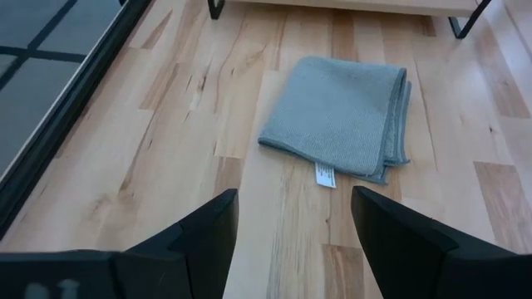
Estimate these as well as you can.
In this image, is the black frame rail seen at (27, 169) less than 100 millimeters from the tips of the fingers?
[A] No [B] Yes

A

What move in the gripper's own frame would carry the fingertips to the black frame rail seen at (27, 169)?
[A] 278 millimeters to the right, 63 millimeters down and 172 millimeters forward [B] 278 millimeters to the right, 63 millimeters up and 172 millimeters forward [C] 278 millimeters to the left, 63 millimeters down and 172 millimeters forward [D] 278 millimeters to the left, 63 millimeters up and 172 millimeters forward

C

